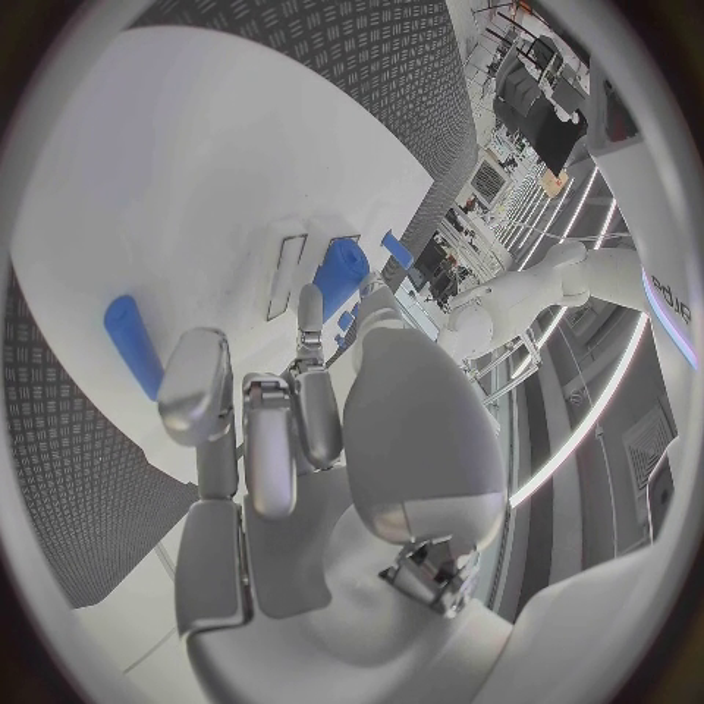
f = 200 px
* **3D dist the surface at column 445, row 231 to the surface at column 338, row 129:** 125.8 cm
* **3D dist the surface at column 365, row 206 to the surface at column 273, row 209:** 9.6 cm
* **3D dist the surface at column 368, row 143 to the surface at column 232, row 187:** 9.5 cm
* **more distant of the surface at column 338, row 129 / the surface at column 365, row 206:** the surface at column 365, row 206
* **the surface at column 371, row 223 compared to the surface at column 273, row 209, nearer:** the surface at column 273, row 209
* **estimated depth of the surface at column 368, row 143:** 10.5 cm
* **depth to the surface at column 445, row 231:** 105.4 cm
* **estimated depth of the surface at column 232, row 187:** 6.4 cm
